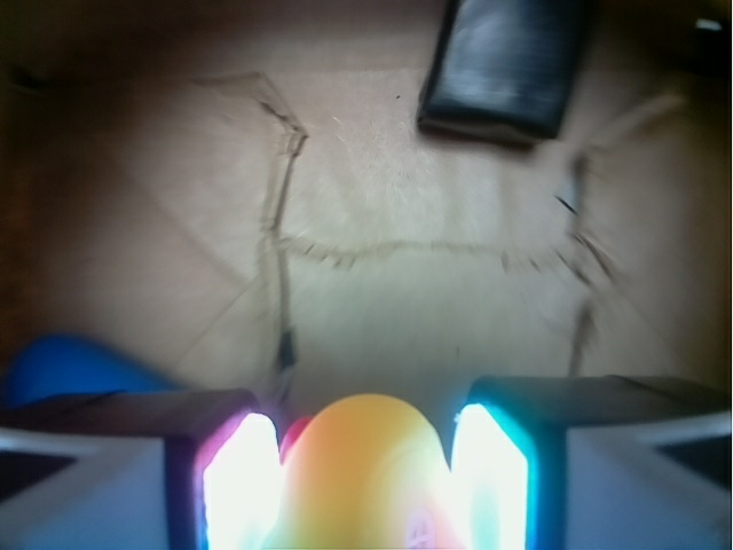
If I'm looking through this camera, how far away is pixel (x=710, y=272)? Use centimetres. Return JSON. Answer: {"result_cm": 12.3}
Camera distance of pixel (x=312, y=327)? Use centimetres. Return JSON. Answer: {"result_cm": 13.6}
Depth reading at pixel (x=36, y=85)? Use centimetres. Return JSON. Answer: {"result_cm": 12.8}
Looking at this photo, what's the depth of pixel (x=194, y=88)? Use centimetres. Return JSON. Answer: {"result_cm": 13.2}
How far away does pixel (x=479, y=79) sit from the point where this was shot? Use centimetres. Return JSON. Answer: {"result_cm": 10.6}
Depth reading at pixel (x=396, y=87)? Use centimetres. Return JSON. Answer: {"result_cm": 12.8}
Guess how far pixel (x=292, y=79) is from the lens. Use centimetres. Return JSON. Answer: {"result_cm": 13.0}
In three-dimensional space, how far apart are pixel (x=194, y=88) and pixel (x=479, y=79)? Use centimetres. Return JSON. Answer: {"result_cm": 9.7}
